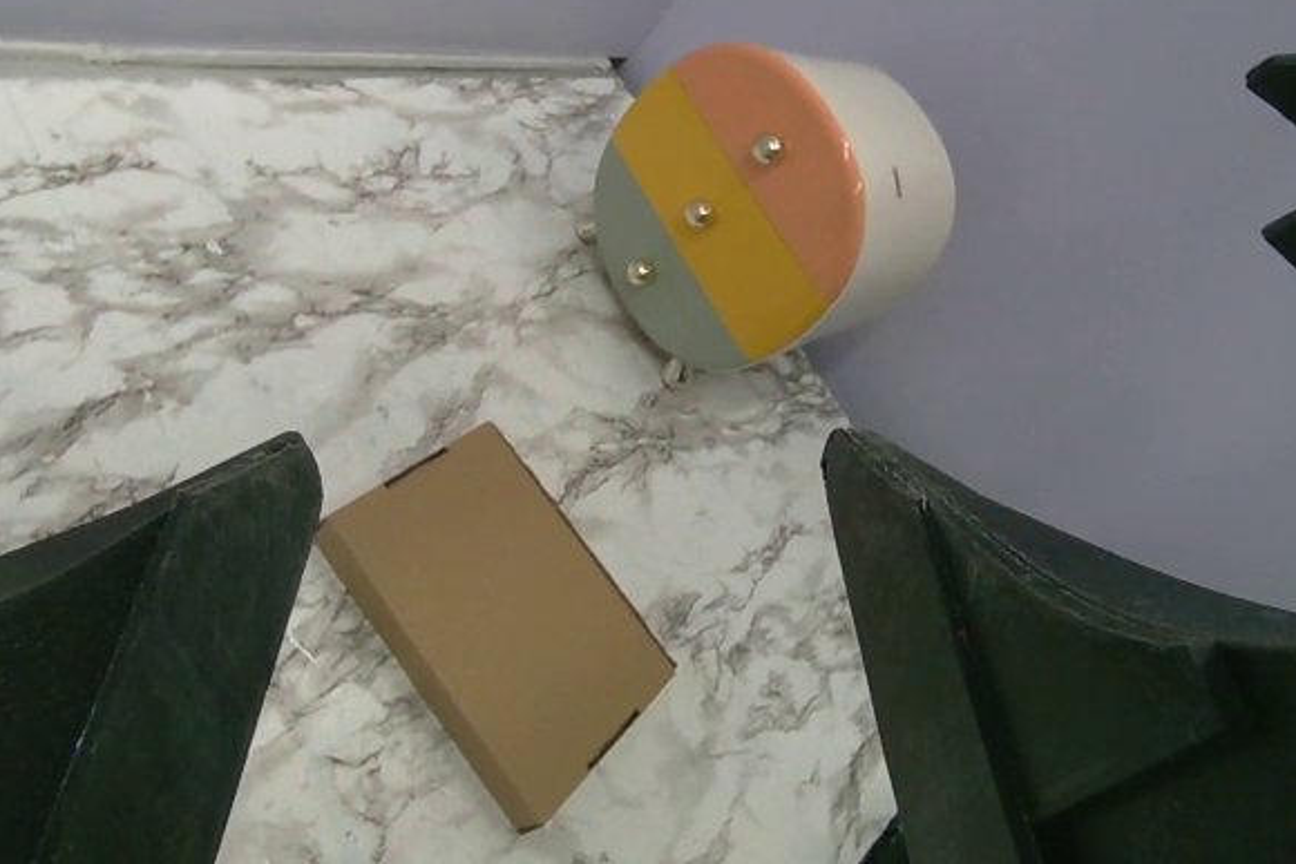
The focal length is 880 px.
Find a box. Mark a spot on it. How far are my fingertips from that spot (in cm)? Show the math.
Where the fingertips would meet: at (571, 449), depth ≈ 14.9 cm
Box: at (499, 612), depth ≈ 50.4 cm
Forward = object depth - fingertip depth = 50.4 - 14.9 = 35.5 cm
Right of the fingertips ≈ -5.9 cm
Down from the fingertips ≈ 13.9 cm
Straight-line distance = √(forward² + right² + down²) = √(35.5² + (-5.9)² + 13.9²) = 38.6 cm
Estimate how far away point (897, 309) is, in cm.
86.1
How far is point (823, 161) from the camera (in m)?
0.592
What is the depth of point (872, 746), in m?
0.654
